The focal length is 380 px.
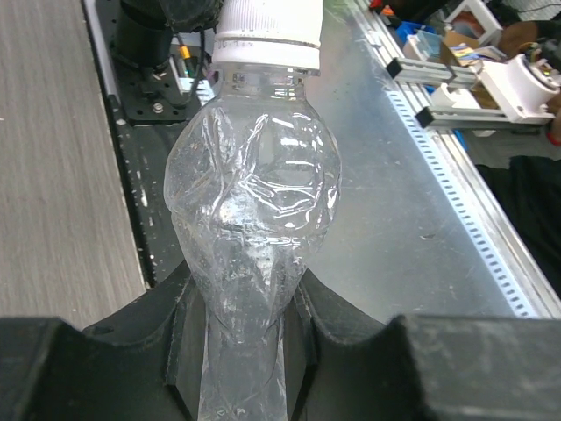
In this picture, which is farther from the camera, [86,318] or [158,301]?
[86,318]

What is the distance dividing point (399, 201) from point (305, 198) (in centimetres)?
47.1

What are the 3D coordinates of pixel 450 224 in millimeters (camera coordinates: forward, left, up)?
(576, -248, -20)

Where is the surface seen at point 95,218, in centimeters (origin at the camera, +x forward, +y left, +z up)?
(32.5, 16.6, -0.7)

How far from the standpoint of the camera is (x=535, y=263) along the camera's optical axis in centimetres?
63.3

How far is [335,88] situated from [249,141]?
54.9 centimetres

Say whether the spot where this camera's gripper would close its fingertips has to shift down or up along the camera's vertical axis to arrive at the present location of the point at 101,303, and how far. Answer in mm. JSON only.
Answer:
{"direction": "down", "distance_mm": 57}

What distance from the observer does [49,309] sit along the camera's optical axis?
27.4cm

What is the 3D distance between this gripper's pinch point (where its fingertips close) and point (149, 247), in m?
0.215

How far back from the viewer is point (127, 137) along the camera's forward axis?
0.381m

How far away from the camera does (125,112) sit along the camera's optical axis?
1.269 feet

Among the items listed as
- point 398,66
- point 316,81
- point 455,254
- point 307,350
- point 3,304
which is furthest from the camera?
point 398,66

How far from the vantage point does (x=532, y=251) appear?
2.907 ft

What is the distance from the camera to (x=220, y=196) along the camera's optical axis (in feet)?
0.312

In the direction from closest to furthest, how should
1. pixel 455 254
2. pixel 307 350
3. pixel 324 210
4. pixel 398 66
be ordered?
1. pixel 307 350
2. pixel 324 210
3. pixel 455 254
4. pixel 398 66

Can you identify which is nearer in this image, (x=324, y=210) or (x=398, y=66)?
(x=324, y=210)

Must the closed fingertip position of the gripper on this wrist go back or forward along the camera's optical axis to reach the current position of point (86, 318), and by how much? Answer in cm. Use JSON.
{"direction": "forward", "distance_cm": 13.6}

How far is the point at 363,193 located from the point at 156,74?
0.982ft

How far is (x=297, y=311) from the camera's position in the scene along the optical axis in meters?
0.087

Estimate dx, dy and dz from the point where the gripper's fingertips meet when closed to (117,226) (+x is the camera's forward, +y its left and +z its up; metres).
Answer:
(0.183, 0.132, 0.004)

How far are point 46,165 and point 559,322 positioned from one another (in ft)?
1.239

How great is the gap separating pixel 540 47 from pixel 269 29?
1.000m

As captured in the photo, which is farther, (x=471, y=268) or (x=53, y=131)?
(x=471, y=268)

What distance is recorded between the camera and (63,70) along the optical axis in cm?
38.2

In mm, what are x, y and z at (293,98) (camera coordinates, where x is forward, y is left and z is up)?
(102, -3, 30)

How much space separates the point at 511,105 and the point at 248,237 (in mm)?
893

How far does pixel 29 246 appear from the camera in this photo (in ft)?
0.943
